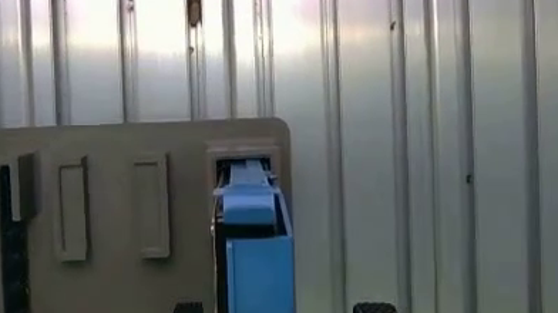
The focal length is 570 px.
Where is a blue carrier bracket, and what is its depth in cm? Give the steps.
Position in the image: (252, 201)
Edges: (225, 245), (291, 238)
Apparent span = sqrt((291 - 225)^2 + (245 - 238)^2) = 66 px
Actual span: about 2.1 cm
Depth = focal length * actual span / apparent span = 570 * 2.1 / 66 = 18.1 cm
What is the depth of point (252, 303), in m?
0.176
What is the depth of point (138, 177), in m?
0.319
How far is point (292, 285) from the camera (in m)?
0.177
